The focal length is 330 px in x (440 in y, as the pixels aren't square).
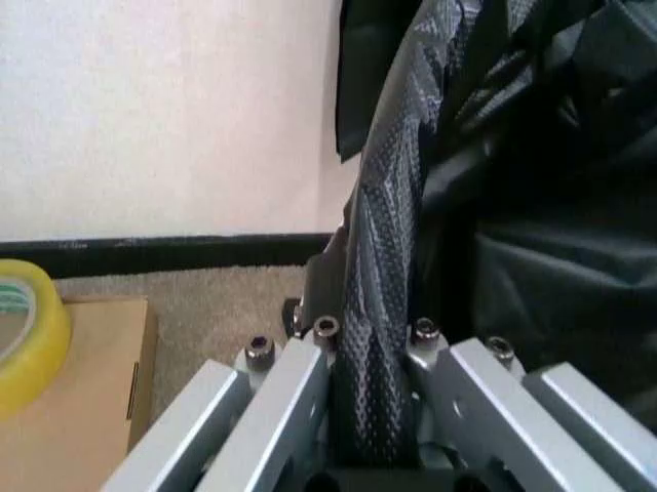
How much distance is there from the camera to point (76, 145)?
1.227 ft

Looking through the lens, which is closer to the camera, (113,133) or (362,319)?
(362,319)

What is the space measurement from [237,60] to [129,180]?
0.182m

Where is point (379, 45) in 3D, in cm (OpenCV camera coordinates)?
(5.3, -15.2, 33.2)

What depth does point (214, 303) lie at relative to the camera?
1.625 ft

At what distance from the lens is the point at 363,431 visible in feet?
0.268

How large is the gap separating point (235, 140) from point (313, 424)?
0.378 m

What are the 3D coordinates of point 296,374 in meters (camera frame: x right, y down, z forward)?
(-0.007, 0.022, 0.077)

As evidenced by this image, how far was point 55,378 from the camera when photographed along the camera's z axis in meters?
0.336

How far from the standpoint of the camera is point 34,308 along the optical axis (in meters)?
0.335

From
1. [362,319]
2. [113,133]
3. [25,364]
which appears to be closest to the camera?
[362,319]

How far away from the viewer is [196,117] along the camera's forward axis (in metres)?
0.388

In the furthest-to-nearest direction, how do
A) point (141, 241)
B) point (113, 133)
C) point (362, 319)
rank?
point (141, 241) → point (113, 133) → point (362, 319)

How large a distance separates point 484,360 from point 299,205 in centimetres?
44.1

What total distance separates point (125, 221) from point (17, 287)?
5.09 inches

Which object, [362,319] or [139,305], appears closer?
[362,319]

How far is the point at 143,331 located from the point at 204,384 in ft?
1.217

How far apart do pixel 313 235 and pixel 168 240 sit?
8.56 inches

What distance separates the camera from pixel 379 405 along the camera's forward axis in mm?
82

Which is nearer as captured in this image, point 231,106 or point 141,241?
point 231,106

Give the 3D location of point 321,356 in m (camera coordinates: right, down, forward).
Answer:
(-0.001, 0.021, 0.085)

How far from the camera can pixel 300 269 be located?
561 mm

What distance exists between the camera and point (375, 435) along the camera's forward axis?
8.1 centimetres
